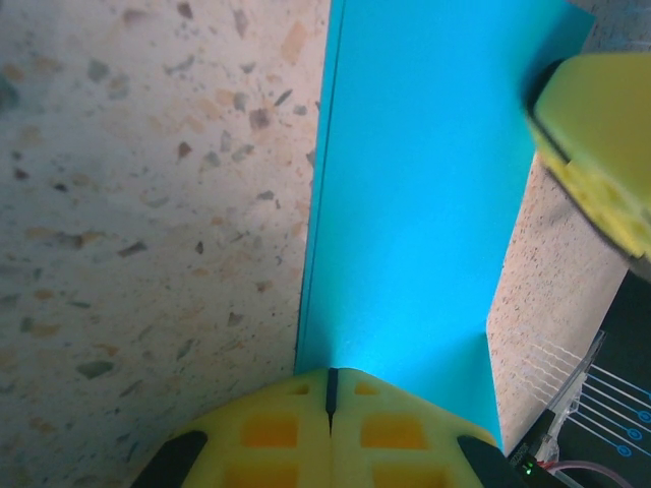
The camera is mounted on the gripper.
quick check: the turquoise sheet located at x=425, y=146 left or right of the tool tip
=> right
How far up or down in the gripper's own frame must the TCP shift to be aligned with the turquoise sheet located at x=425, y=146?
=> up by 5.3 cm
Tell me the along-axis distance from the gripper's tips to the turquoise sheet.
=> approx. 1.9 cm
